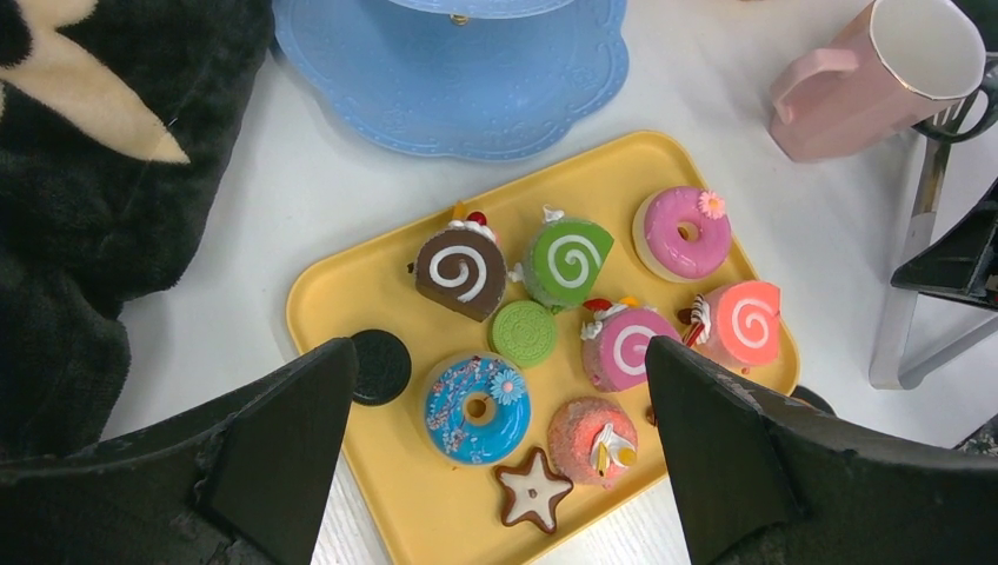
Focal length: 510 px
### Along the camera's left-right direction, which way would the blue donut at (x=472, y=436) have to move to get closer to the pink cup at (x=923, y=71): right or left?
right

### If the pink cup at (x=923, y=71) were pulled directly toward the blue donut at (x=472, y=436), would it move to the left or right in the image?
left

